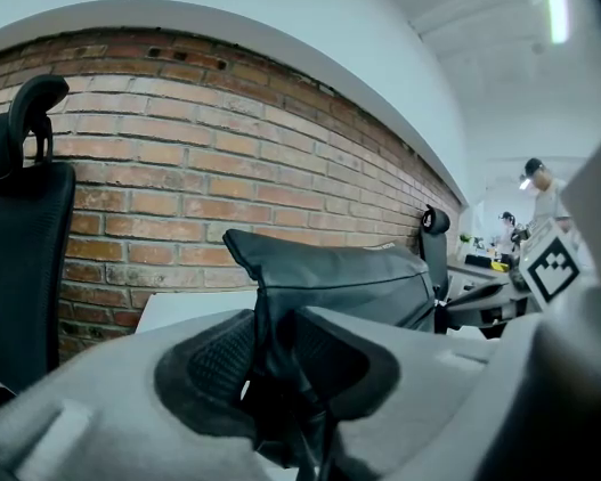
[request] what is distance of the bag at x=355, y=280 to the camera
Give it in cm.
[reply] I'd say 14.5 centimetres.
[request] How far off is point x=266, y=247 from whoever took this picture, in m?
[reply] Approximately 0.121 metres.
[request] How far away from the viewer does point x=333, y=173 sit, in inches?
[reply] 22.1 inches or so.
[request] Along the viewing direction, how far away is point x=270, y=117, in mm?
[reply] I'd estimate 407 millimetres.
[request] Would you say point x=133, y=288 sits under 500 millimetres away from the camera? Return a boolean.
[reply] true
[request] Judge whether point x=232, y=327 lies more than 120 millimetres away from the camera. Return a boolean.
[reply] false
